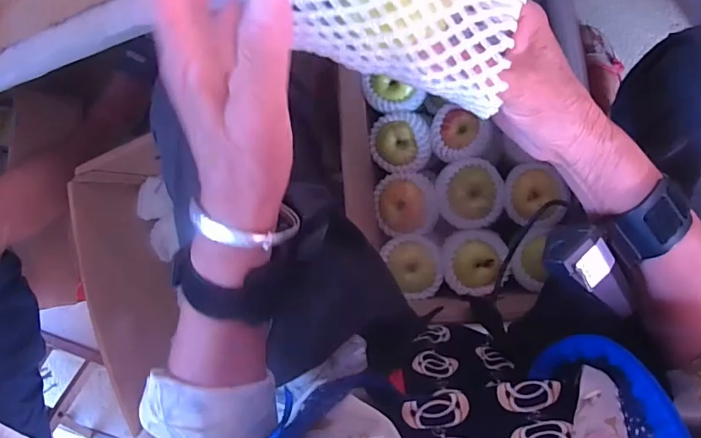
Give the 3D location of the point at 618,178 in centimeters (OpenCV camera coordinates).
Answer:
(14.6, -2.1, 25.6)

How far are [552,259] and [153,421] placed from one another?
250mm

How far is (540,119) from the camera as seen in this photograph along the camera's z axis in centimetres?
24.3

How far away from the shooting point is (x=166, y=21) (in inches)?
7.78

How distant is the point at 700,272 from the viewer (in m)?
0.251

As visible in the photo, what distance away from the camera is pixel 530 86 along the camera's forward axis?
231mm

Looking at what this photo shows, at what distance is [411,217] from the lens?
632mm

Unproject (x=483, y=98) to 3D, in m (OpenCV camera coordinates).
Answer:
(0.060, -0.055, 0.225)

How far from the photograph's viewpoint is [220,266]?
24.3 cm

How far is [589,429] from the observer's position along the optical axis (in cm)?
22.9

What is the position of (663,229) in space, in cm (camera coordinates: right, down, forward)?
(17.2, 0.8, 24.9)

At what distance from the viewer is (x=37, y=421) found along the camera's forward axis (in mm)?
687

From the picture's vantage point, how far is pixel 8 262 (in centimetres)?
60.1
